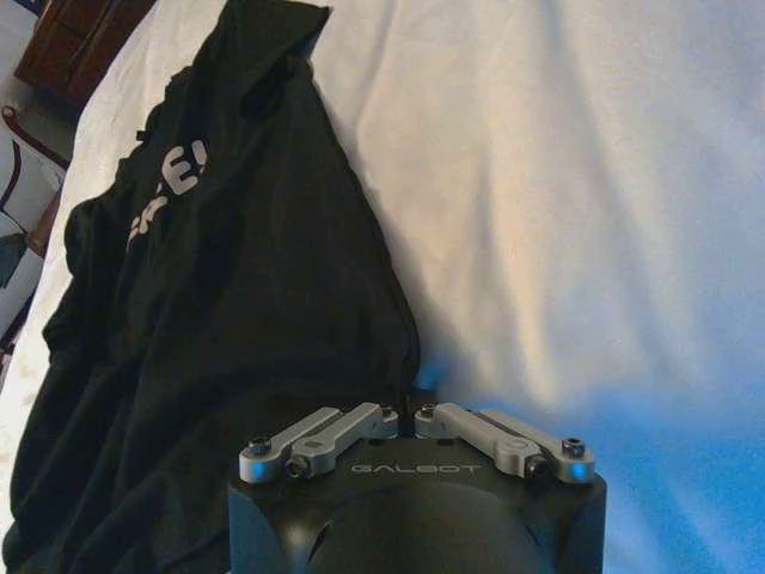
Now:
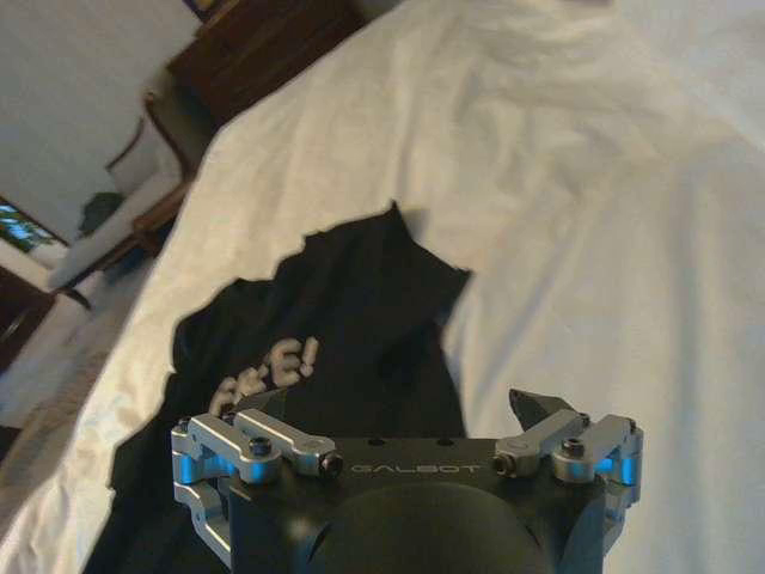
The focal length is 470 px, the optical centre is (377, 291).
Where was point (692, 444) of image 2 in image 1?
[573, 57]
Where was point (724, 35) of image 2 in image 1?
out of view
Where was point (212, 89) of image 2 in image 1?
[76, 85]
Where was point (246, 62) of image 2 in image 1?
[103, 45]
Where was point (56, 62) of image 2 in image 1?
out of view
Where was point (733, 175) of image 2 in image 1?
out of view
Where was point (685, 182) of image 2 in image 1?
out of view
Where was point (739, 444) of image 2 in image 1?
[624, 21]
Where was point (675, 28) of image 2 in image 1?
out of view
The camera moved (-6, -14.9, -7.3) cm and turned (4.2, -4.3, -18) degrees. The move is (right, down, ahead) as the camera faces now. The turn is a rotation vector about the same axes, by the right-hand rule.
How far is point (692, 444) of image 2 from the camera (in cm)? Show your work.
Match in image 1: (573, 57)
Lens distortion: small
Corrected for the turn = (573, 57) rotated by (-4.2, 4.3, 18) degrees = (668, 167)
Shift in y = 167 − 444 = -277 px
Pixels from centre = 167 − 291 = -124 px
Depth = (focal length × move down − pixels from centre × move ahead) ÷ shift = (470 × (-14.9) − (-124) × (-7.3)) ÷ (-277) = (-7003 − 905.2) ÷ (-277) = -7908.2 ÷ (-277) = 28.5 cm
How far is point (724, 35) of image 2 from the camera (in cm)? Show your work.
Match in image 1: out of view, so can't triangulate
Depth by eye ≈ 39.1 cm
